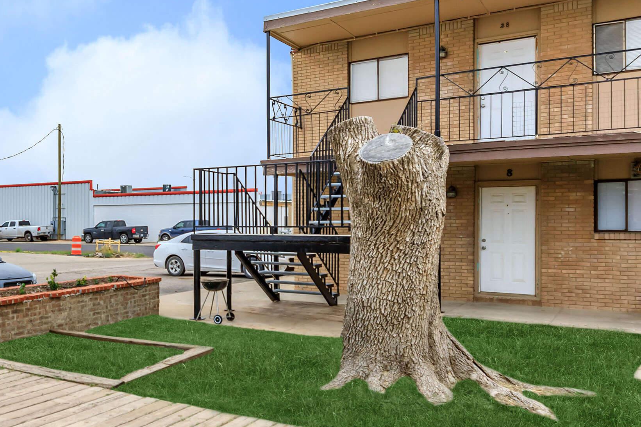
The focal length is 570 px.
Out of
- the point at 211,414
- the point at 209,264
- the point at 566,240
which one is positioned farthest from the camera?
the point at 209,264

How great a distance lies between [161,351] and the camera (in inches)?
255

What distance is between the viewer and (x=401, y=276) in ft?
16.3

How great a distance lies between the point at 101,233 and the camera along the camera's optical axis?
36.2 metres

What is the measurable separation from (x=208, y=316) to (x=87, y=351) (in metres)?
3.00

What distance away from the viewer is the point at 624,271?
9851mm

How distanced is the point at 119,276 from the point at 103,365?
13.1ft

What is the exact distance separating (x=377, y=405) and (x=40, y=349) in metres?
4.22

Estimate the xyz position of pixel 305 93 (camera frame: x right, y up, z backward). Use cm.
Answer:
(-33, 264, -1270)

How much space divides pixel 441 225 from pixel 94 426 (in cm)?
330

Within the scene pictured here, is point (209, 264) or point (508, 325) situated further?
point (209, 264)

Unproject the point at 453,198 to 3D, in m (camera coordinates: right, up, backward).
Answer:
(2.60, 0.30, -11.20)

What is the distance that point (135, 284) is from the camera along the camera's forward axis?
9.01 meters

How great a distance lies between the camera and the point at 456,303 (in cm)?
1080

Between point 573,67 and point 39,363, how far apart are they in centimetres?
968

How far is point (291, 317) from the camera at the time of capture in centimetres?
928

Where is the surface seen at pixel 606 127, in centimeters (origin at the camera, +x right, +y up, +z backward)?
(496, 149, -1002)

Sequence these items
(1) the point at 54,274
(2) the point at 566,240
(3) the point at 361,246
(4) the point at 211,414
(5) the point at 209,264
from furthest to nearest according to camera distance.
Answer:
1. (5) the point at 209,264
2. (2) the point at 566,240
3. (1) the point at 54,274
4. (3) the point at 361,246
5. (4) the point at 211,414

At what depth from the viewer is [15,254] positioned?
2622 cm

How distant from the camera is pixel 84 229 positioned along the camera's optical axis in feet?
132

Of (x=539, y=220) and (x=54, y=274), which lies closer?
(x=54, y=274)

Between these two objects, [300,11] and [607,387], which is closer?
[607,387]

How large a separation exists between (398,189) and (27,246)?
1370 inches
